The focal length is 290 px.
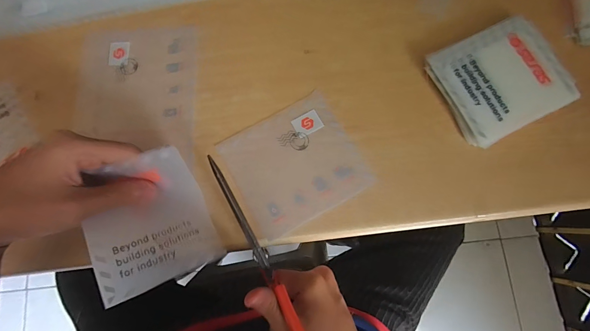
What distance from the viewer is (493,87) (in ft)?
0.93

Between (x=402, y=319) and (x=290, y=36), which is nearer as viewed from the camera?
(x=290, y=36)

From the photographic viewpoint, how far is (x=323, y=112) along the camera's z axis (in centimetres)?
29.8

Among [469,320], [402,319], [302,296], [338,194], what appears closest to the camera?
[302,296]

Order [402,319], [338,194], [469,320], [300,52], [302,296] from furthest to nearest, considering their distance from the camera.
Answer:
[469,320] → [402,319] → [300,52] → [338,194] → [302,296]

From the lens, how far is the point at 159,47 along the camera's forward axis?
31.8 centimetres

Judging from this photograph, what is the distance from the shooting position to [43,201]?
201 millimetres

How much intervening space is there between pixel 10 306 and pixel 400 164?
125.4 centimetres

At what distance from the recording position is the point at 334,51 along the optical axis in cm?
31.3

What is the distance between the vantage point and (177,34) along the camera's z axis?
0.32m

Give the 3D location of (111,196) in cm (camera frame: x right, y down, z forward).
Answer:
(-14.6, 2.4, 23.4)

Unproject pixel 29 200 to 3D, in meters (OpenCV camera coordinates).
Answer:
(-0.176, 0.023, 0.194)

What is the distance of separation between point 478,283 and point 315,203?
1.02 meters

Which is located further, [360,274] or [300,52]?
[360,274]

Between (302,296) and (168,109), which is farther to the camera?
(168,109)

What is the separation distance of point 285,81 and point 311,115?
0.05 meters

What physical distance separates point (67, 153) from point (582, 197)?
1.430 feet

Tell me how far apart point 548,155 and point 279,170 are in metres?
0.26

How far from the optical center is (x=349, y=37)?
1.036 feet

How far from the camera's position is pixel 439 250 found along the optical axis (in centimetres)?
50.8

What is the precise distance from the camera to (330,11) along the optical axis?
1.056ft

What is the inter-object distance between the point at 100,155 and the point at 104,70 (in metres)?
0.14

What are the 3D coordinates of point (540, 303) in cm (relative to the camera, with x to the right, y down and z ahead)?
(78.4, 44.2, 93.6)
